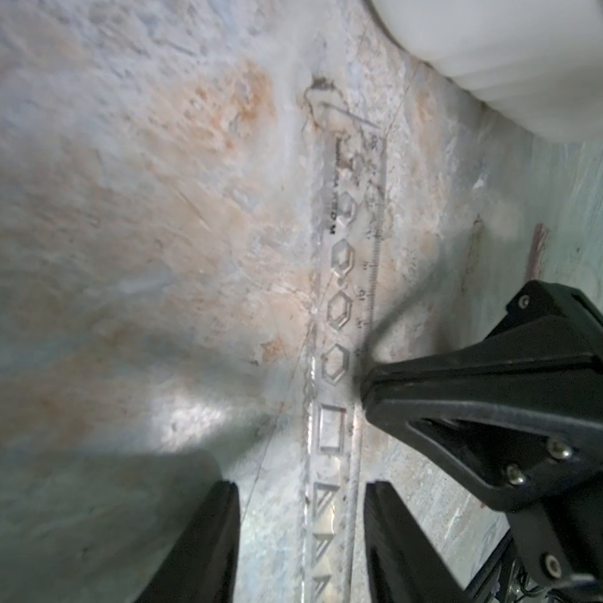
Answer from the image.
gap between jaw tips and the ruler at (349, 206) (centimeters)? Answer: 8.5 cm.
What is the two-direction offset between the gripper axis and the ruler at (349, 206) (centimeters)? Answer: Right by 1.6 cm; up by 6.5 cm.
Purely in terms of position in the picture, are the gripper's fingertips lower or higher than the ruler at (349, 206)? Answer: Lower.
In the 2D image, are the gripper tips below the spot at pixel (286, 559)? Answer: No.
